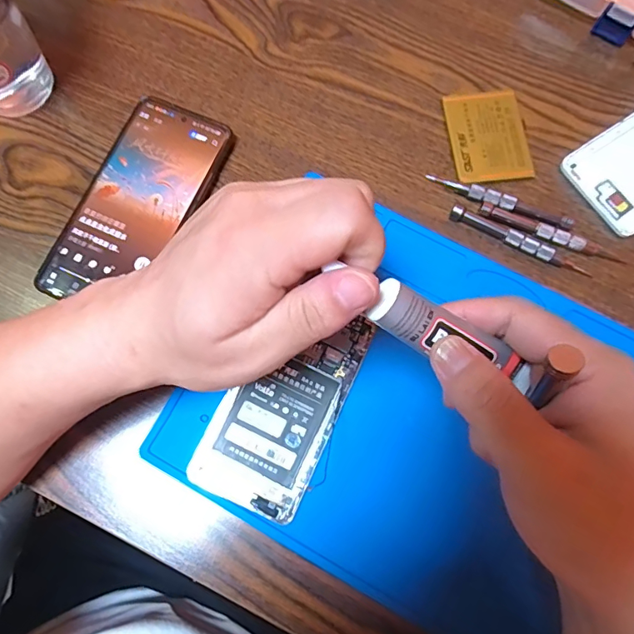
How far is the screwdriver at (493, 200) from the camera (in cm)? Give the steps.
Opposite edges: (426, 177), (573, 223)
Physical span parallel to the image plane ~ 10.9 cm
Apparent span = sqrt((573 - 426)**2 + (223 - 177)**2) = 154 px
Focal length ~ 470 px
Distance from the camera = focal length * physical span / apparent span = 470 * 10.9 / 154 = 33.3 cm
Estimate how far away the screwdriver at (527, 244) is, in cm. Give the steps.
Opposite edges: (450, 209), (589, 275)
Physical span parallel to the image plane ~ 10.7 cm
Apparent span = sqrt((589 - 450)**2 + (275 - 209)**2) = 154 px
Distance from the camera = focal length * physical span / apparent span = 470 * 10.7 / 154 = 32.7 cm
